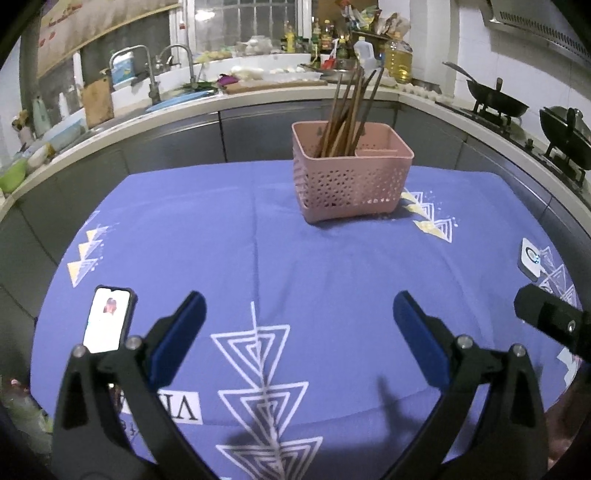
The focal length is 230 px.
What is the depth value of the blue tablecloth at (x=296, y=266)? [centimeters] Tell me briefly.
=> The camera is 27.8 centimeters from the blue tablecloth at (x=296, y=266).
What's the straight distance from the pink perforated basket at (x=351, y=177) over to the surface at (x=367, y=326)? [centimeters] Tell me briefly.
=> Straight line: 18.6 centimeters.
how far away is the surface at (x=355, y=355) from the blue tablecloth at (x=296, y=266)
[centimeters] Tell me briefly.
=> It's about 12.8 centimeters.
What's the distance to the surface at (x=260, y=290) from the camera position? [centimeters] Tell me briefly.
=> Maybe 25.2 centimeters.
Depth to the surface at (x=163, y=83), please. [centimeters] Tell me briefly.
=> Looks like 85.0 centimeters.
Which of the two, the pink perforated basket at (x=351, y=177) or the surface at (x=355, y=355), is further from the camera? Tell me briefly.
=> I think the pink perforated basket at (x=351, y=177).
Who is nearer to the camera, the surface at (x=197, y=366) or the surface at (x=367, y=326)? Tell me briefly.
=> The surface at (x=197, y=366) is in front.
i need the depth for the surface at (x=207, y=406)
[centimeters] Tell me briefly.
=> Roughly 15.9 centimeters.
